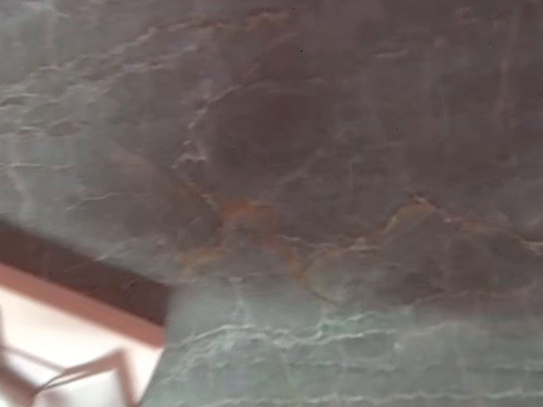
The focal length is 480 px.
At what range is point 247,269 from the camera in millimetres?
151

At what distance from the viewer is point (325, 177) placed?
0.15 metres

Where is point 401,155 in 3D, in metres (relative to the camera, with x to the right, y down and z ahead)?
(0.033, -0.012, 0.159)

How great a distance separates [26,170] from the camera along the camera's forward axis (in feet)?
0.45

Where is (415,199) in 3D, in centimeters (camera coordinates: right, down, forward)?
(3.7, 0.0, 16.0)

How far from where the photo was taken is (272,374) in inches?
6.03

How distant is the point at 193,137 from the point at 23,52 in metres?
0.06

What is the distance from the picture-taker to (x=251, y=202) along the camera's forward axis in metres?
0.15

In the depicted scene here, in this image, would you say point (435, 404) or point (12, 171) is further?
point (435, 404)

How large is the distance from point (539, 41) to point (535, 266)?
56mm

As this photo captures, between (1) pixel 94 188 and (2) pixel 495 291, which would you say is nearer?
(1) pixel 94 188

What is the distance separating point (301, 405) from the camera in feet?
0.51

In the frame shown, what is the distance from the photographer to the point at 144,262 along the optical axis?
14.5 centimetres

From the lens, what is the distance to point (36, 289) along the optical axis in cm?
12.9

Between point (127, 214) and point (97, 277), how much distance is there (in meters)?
0.02

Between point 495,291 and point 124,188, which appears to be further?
point 495,291

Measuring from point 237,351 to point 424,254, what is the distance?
59 mm

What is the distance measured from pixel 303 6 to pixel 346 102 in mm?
28

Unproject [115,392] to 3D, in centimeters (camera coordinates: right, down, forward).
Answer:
(-4.0, 4.7, 12.0)

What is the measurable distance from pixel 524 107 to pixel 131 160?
107mm

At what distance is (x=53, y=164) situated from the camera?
139 millimetres
